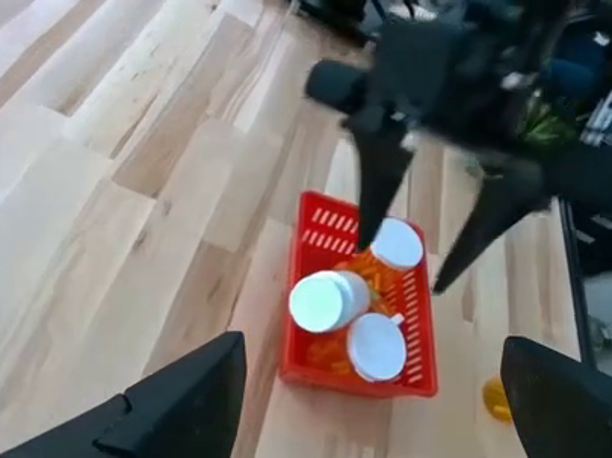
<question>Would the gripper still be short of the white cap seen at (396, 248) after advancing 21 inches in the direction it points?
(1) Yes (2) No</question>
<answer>(2) No</answer>
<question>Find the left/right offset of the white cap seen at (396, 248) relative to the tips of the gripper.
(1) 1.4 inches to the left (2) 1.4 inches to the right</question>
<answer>(2) 1.4 inches to the right</answer>
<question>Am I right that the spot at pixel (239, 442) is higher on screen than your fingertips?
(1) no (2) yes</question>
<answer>(1) no</answer>
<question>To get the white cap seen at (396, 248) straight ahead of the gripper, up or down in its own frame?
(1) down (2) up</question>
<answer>(1) down</answer>
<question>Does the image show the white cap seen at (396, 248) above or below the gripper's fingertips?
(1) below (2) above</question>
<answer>(2) above</answer>
